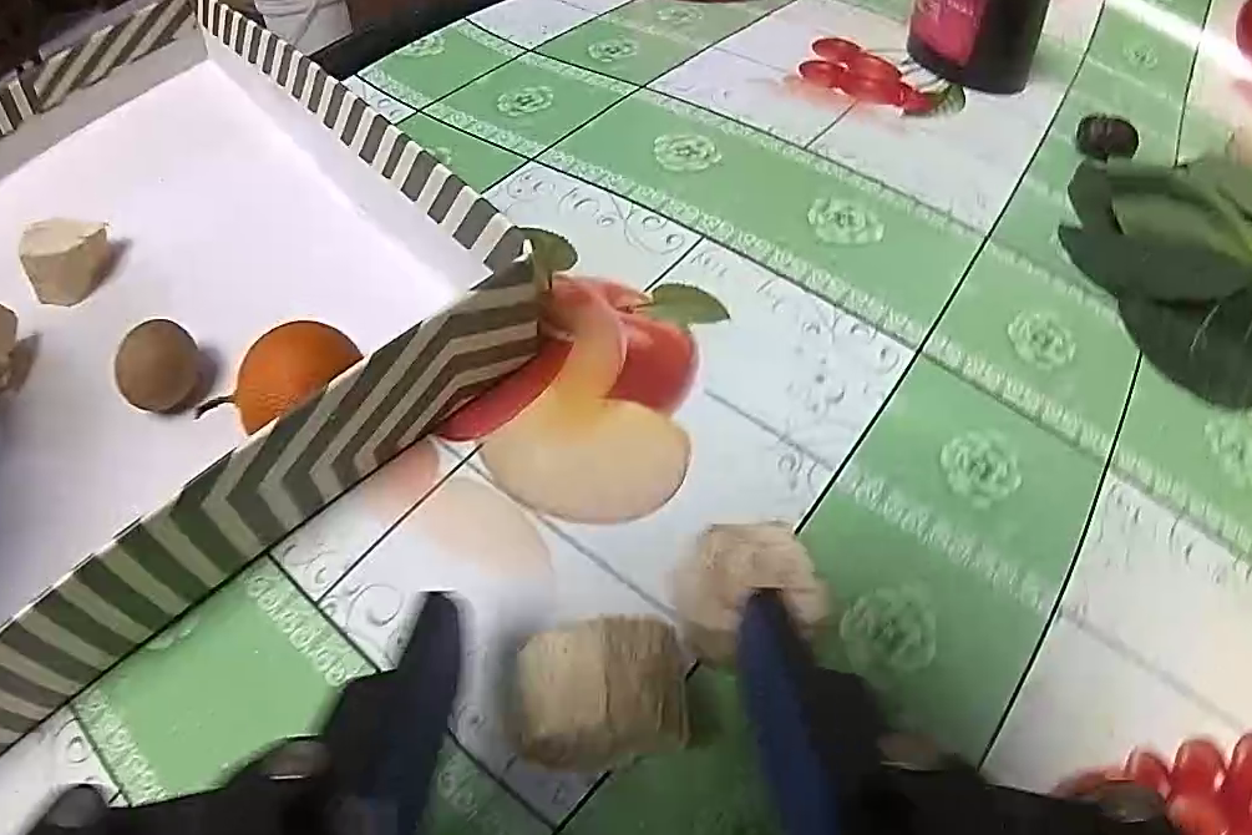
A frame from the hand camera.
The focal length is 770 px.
**If the photo were cut vertically halfway between the tan fruit seen at (157, 363) and the beige chunk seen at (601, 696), would the beige chunk be on the left or right piece?**
right

**Which direction, right or left, would the beige chunk need to go to end up on the other side of the tan fruit seen at (157, 363) as seen by the camera?**
left

